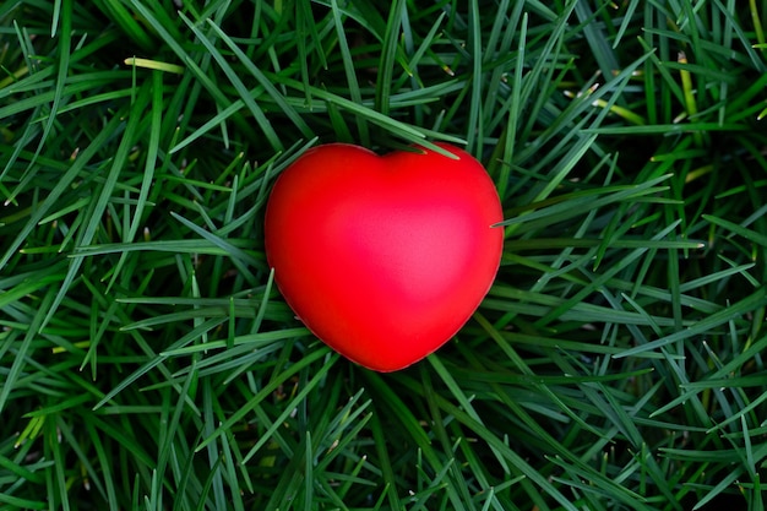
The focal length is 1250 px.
The width of the heart shape object is 0.071 meters.
